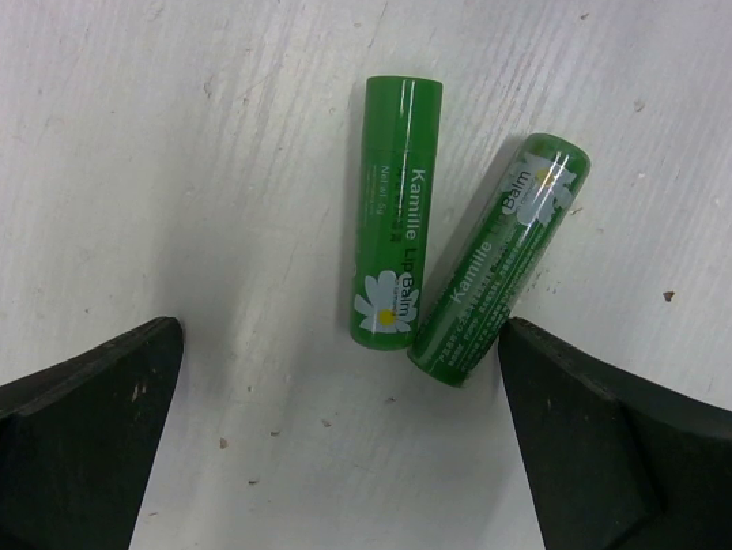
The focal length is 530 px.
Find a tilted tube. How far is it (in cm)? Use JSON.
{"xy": [502, 259], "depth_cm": 13.2}
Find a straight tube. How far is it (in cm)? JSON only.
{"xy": [395, 210], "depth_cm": 12.9}
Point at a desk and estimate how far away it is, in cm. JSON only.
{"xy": [124, 143], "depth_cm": 13.9}
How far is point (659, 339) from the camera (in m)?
0.156
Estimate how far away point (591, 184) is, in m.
0.146
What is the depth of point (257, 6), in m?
0.133
